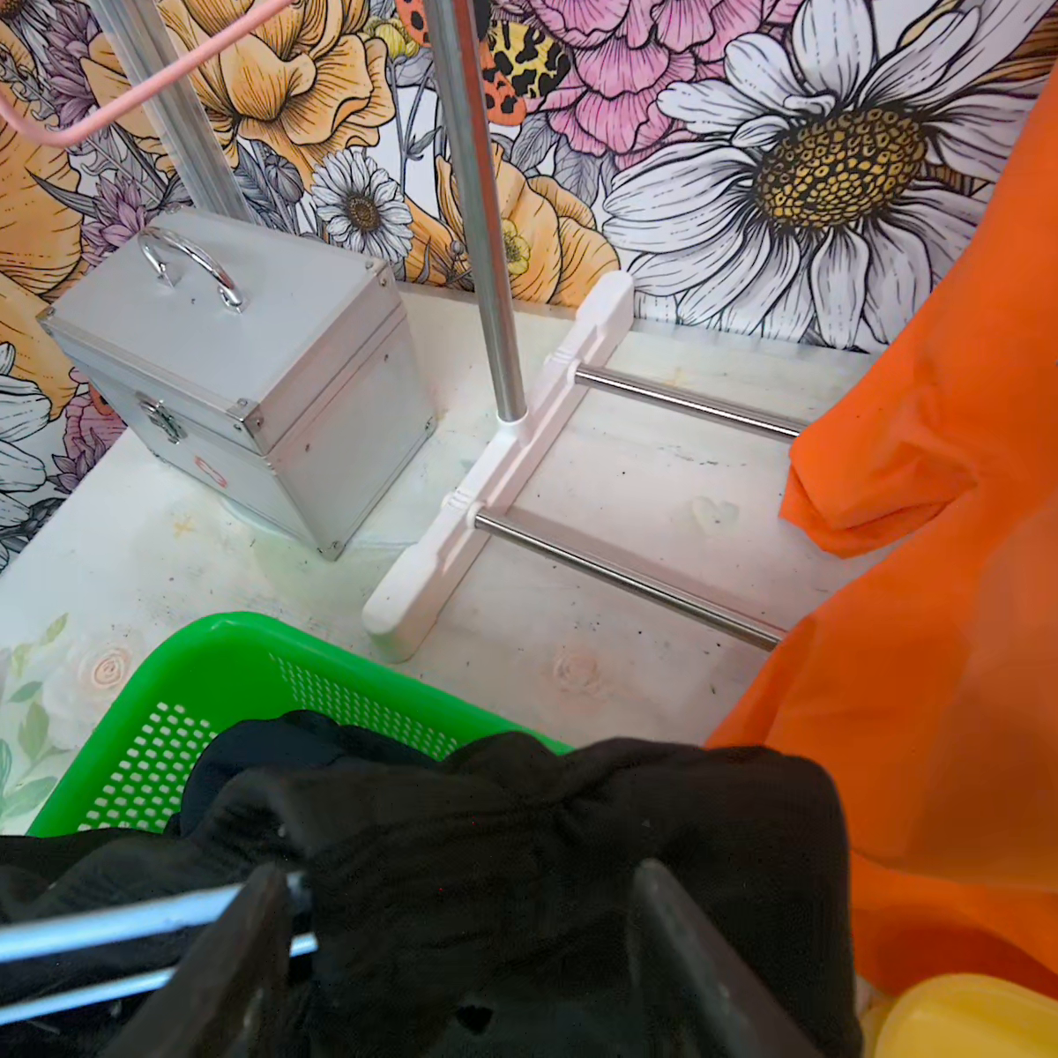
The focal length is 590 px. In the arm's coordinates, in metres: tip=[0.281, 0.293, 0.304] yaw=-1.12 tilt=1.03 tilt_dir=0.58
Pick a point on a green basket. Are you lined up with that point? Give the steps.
Green basket: at (234, 670)
Going straight down, the gripper lands at: (560, 933)
Gap right in the picture ≈ -0.199 m
Gap up in the picture ≈ 0.136 m
Picture right, in the arm's axes = (cos(yaw), sin(yaw)) = (cos(-1.12), sin(-1.12)) = (0.436, -0.900)
Picture up, in the arm's axes = (-sin(yaw), cos(yaw)) = (0.900, 0.436)
Move = gap right * picture right + gap up * picture up = -0.199 * (0.436, -0.900) + 0.136 * (0.900, 0.436) = (0.036, 0.238) m
New position = tip + move = (0.281, 0.293) + (0.036, 0.238) = (0.317, 0.531) m
Distance to move = sqrt(0.036^2 + 0.238^2) = 0.241 m
Lined up (within 0.02 m)? 0.241 >= 0.02, so no
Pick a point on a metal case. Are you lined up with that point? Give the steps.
Metal case: at (234, 332)
Going straight down, the gripper lands at: (560, 933)
Gap right in the picture ≈ -0.189 m
Gap up in the picture ≈ 0.329 m
Picture right, in the arm's axes = (cos(yaw), sin(yaw)) = (cos(-1.12), sin(-1.12)) = (0.436, -0.900)
Picture up, in the arm's axes = (-sin(yaw), cos(yaw)) = (0.900, 0.436)
Move = gap right * picture right + gap up * picture up = -0.189 * (0.436, -0.900) + 0.329 * (0.900, 0.436) = (0.214, 0.314) m
New position = tip + move = (0.281, 0.293) + (0.214, 0.314) = (0.495, 0.607) m
Distance to move = sqrt(0.214^2 + 0.314^2) = 0.380 m
Lined up (within 0.02 m)? 0.380 >= 0.02, so no
